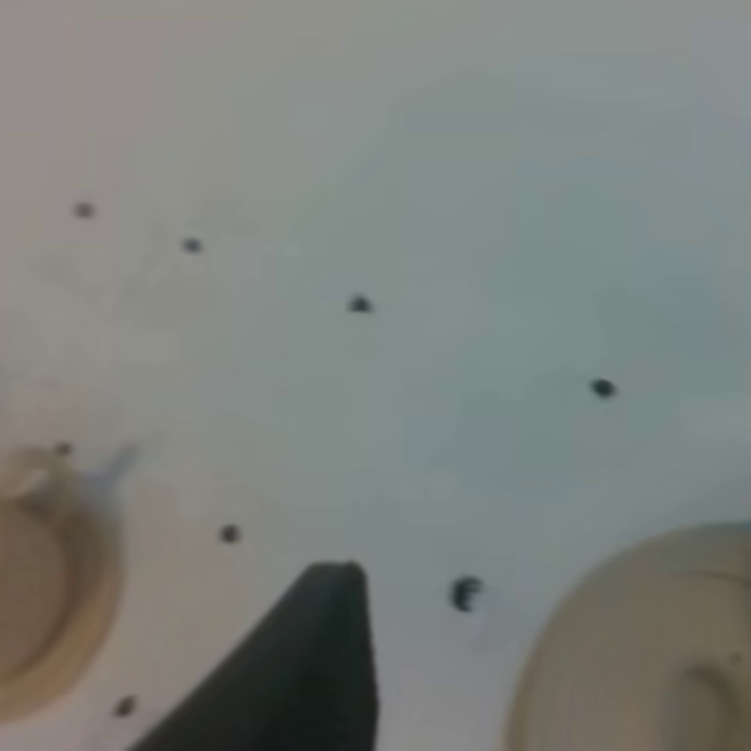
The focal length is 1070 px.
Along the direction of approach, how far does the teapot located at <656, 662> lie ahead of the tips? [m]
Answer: That'd be 0.072 m.
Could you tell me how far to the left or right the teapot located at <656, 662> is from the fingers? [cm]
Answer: Approximately 2.7 cm to the right.
